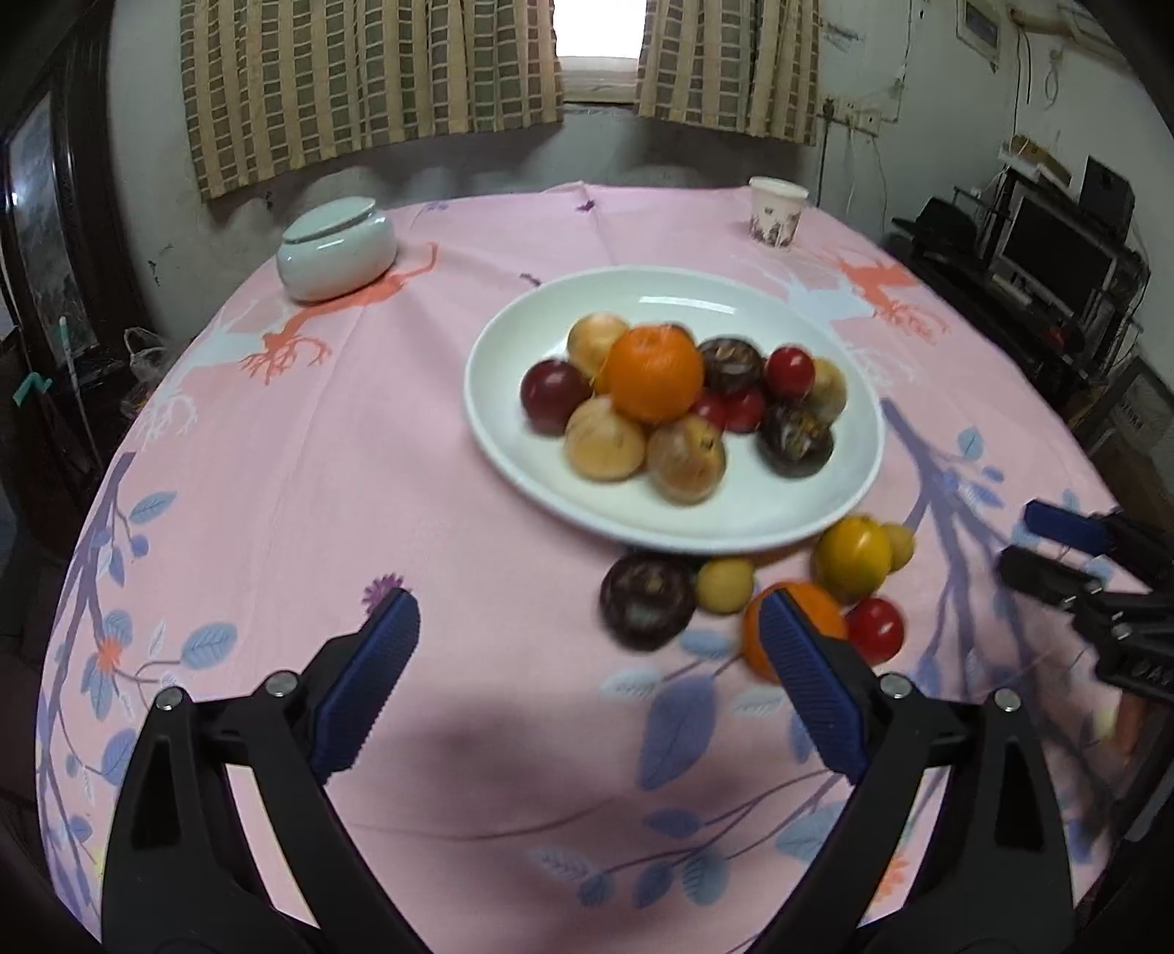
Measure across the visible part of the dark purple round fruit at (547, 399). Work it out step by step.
Physical size ~ 3.8 cm
Edges: (529, 422), (574, 366)
Apparent size = sqrt((574 - 529)**2 + (422 - 366)**2) = 72 px
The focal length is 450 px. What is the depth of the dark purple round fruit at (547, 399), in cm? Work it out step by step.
Depth = focal length * physical size / apparent size = 450 * 3.8 / 72 = 23.8 cm
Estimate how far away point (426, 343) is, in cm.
32.2
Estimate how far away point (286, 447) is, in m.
0.249
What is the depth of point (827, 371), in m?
0.243
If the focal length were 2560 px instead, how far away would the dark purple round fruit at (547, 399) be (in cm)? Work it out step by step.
Depth = focal length * physical size / apparent size = 2560 * 3.8 / 72 = 135.1 cm
